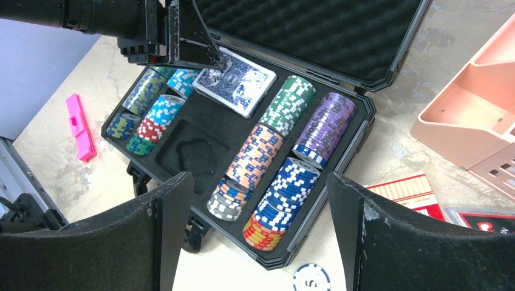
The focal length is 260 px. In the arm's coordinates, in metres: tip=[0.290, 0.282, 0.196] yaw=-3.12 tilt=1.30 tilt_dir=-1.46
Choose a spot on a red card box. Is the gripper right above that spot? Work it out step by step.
Red card box: at (409, 189)
Spot straight below the gripper: (301, 212)
Error right in the image ≈ 0.107 m
Error up in the image ≈ 0.022 m
Image right, in the arm's axes = (cos(yaw), sin(yaw)) = (cos(-3.12), sin(-3.12)) = (-1.000, -0.022)
Image up, in the arm's axes = (-sin(yaw), cos(yaw)) = (0.022, -1.000)
Move = error right · image right + error up · image up = 0.107 · (-1.000, -0.022) + 0.022 · (0.022, -1.000) = (-0.107, -0.024) m
Target = tip + move = (0.290, 0.282) + (-0.107, -0.024) = (0.183, 0.258) m
Length of the move = √((-0.107)² + (-0.024)²) = 0.110 m
Lined up (within 0.02 m)? 0.110 ≥ 0.02, so no
